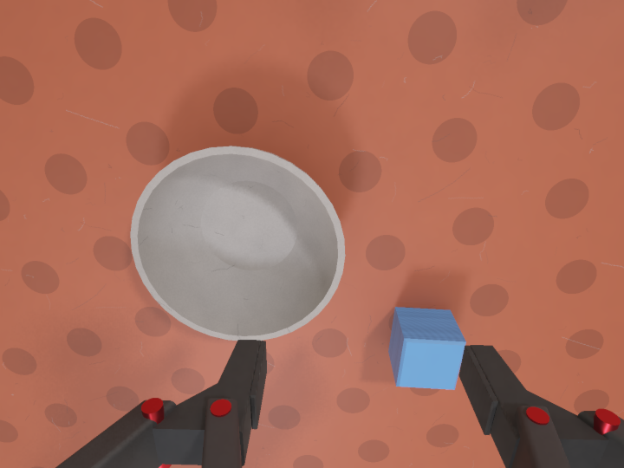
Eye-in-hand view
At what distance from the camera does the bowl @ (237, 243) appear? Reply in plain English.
The camera sees the bowl @ (237, 243) at a depth of 208 millimetres.
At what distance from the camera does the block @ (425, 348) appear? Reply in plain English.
The camera sees the block @ (425, 348) at a depth of 199 millimetres.
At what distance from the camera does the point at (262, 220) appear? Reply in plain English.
The camera sees the point at (262, 220) at a depth of 203 millimetres.
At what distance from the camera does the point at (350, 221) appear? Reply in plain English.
The camera sees the point at (350, 221) at a depth of 206 millimetres.
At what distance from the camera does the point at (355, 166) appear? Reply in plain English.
The camera sees the point at (355, 166) at a depth of 196 millimetres.
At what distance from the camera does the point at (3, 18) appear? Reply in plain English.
The camera sees the point at (3, 18) at a depth of 175 millimetres.
